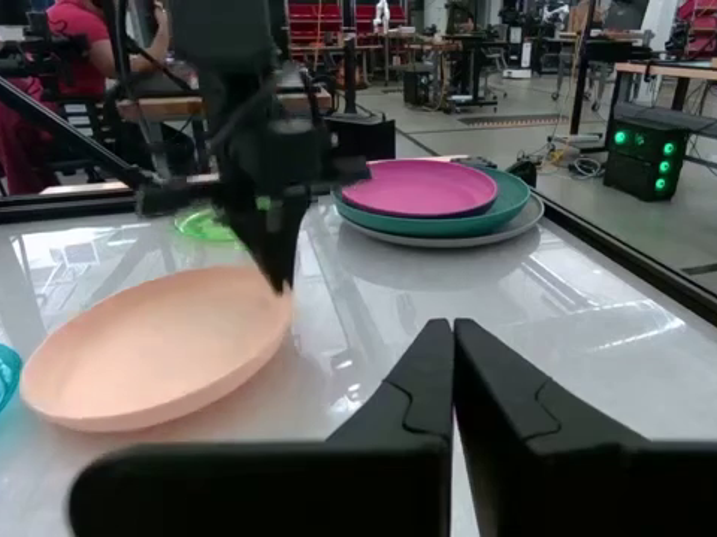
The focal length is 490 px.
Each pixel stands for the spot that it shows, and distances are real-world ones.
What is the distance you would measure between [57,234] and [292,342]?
0.422 m

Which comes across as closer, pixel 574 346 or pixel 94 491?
pixel 94 491

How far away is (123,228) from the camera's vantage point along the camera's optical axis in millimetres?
654

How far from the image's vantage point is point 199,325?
422 millimetres

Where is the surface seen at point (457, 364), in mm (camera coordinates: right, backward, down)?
(18, -84, 17)

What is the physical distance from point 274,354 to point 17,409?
172 mm

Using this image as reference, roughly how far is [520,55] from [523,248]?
5.229 m

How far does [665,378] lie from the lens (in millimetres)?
333

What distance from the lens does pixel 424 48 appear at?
5054 millimetres

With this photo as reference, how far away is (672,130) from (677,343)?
3.326 metres

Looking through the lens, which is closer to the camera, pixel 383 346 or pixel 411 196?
pixel 383 346

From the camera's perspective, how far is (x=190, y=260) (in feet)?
1.825

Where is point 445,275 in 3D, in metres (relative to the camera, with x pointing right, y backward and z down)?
(0.091, -0.493, 0.007)

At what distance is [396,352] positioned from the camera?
0.380 metres

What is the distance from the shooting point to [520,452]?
2.33 inches

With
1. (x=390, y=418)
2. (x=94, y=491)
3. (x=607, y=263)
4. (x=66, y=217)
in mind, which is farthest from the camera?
(x=66, y=217)

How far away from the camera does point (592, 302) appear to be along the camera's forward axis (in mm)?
434

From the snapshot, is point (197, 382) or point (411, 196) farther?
point (411, 196)

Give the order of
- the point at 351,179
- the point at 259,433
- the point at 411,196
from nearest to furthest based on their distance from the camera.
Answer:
the point at 259,433 < the point at 351,179 < the point at 411,196

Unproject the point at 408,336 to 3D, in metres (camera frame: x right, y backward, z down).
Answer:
(0.042, -0.400, 0.056)

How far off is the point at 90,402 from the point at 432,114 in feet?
17.145

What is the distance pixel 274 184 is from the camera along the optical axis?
0.332 meters

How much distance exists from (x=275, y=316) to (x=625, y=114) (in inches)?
144.98
